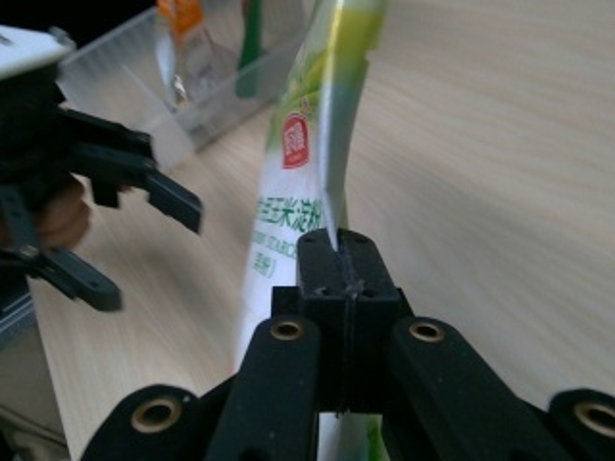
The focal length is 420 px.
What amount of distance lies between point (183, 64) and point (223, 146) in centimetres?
8.5

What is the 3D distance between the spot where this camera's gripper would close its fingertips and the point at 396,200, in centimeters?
20.7

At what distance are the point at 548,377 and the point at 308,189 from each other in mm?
170

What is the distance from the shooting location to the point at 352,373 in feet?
0.26

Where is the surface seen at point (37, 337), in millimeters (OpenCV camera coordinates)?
(-280, 111, 418)

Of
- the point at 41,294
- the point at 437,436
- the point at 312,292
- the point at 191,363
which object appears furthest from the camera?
the point at 41,294

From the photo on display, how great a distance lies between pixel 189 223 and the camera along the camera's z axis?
0.25 m

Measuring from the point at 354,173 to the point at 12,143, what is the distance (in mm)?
231

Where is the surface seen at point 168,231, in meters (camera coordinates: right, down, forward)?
(-0.120, 0.001, 0.354)

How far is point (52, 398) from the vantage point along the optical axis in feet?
1.26

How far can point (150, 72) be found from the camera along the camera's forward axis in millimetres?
466

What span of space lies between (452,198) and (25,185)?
0.27 m

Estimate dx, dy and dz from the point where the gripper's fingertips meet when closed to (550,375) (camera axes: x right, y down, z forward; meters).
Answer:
(0.116, 0.065, 0.098)

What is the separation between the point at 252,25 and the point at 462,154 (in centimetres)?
21.2

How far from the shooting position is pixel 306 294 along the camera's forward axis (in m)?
0.08

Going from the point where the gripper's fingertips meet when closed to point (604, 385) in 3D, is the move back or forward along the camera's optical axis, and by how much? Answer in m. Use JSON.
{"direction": "forward", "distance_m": 0.090}

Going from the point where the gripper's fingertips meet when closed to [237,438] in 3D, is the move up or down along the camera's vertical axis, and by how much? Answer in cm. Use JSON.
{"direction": "down", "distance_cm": 1.8}

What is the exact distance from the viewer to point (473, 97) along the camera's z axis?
0.36m

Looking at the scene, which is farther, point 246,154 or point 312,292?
point 246,154

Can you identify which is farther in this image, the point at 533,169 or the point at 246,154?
the point at 246,154

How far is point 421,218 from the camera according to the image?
292mm

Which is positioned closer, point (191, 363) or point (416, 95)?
point (191, 363)

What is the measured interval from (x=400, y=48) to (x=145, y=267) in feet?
1.09

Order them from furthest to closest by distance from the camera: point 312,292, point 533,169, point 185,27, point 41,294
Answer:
point 185,27
point 41,294
point 533,169
point 312,292

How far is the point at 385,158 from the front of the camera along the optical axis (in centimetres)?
34.0

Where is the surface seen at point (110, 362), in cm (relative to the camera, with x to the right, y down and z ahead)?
(-13.7, 9.2, 28.4)

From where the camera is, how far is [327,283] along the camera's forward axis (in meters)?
0.08
